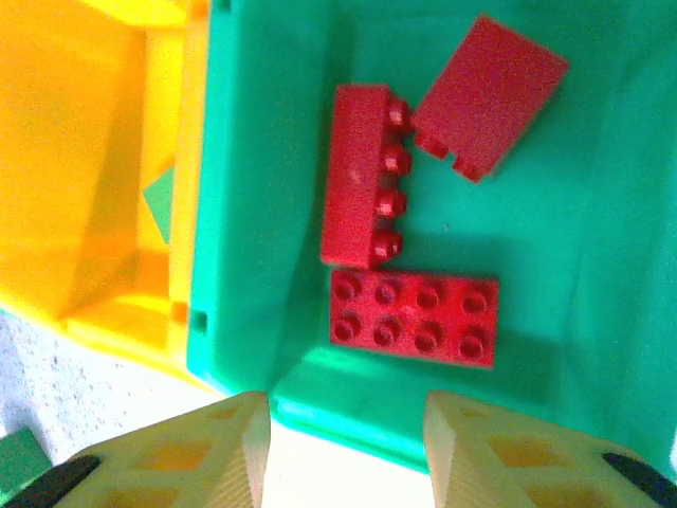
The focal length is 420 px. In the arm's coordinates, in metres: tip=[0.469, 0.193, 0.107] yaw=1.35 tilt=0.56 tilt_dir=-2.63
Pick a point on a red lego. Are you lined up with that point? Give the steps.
Red lego: pixel (501, 76)
Spot straight below the gripper: (413, 341)
Gap right in the picture ~ 0.031 m
Gap up in the picture ~ 0.087 m
Picture right, in the arm's axes = (cos(yaw), sin(yaw)) = (cos(1.35), sin(1.35)) = (0.219, 0.976)
Picture up, in the arm's axes = (-sin(yaw), cos(yaw)) = (-0.976, 0.219)
Move = gap right * picture right + gap up * picture up = 0.031 * (0.219, 0.976) + 0.087 * (-0.976, 0.219) = (-0.078, 0.049) m
Goal = tip + move = (0.469, 0.193) + (-0.078, 0.049) = (0.391, 0.242) m
Distance to move = sqrt((-0.078)**2 + 0.049**2) = 0.092 m
Lined up (within 0.02 m)? 0.092 >= 0.02, so no
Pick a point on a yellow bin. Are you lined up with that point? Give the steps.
Yellow bin: pixel (102, 76)
Spot straight below the gripper: (413, 341)
Gap right in the picture ~ -0.148 m
Gap up in the picture ~ 0.117 m
Picture right, in the arm's axes = (cos(yaw), sin(yaw)) = (cos(1.35), sin(1.35)) = (0.219, 0.976)
Picture up, in the arm's axes = (-sin(yaw), cos(yaw)) = (-0.976, 0.219)
Move = gap right * picture right + gap up * picture up = -0.148 * (0.219, 0.976) + 0.117 * (-0.976, 0.219) = (-0.147, -0.119) m
Goal = tip + move = (0.469, 0.193) + (-0.147, -0.119) = (0.322, 0.074) m
Distance to move = sqrt((-0.147)**2 + (-0.119)**2) = 0.189 m
Lined up (within 0.02 m)? 0.189 >= 0.02, so no
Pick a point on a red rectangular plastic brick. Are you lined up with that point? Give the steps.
Red rectangular plastic brick: pixel (370, 158)
Spot straight below the gripper: (413, 341)
Gap right in the picture ~ -0.012 m
Gap up in the picture ~ 0.066 m
Picture right, in the arm's axes = (cos(yaw), sin(yaw)) = (cos(1.35), sin(1.35)) = (0.219, 0.976)
Picture up, in the arm's axes = (-sin(yaw), cos(yaw)) = (-0.976, 0.219)
Move = gap right * picture right + gap up * picture up = -0.012 * (0.219, 0.976) + 0.066 * (-0.976, 0.219) = (-0.067, 0.003) m
Goal = tip + move = (0.469, 0.193) + (-0.067, 0.003) = (0.402, 0.196) m
Distance to move = sqrt((-0.067)**2 + 0.003**2) = 0.067 m
Lined up (within 0.02 m)? 0.067 >= 0.02, so no
